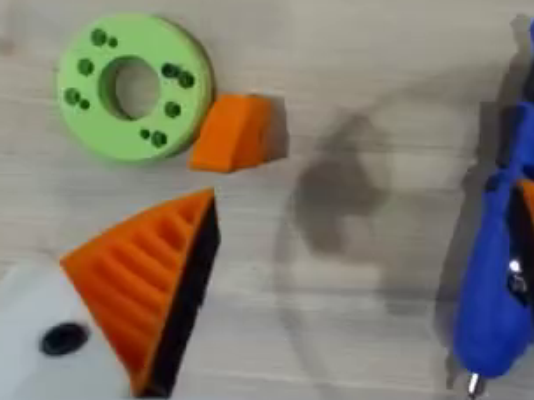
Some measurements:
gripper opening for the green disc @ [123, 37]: 9.1 cm
